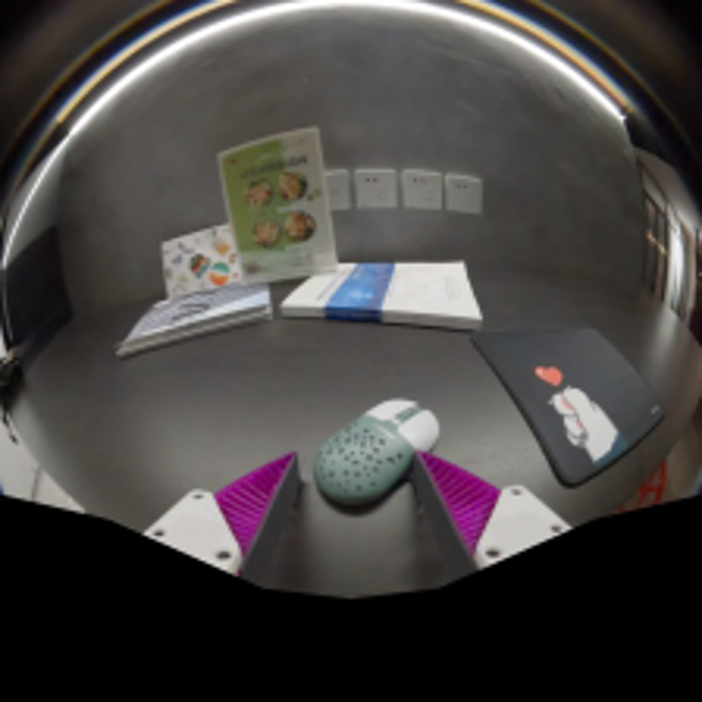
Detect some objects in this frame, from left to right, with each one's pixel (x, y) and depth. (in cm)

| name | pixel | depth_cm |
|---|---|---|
| stacked notebook | [199, 271] | 55.3 |
| white book | [227, 305] | 45.5 |
| white wall socket | [336, 183] | 50.8 |
| green computer mouse | [365, 459] | 15.9 |
| white wall socket | [374, 189] | 51.5 |
| white book | [380, 293] | 42.4 |
| white wall socket | [421, 189] | 51.2 |
| white wall socket | [462, 192] | 51.0 |

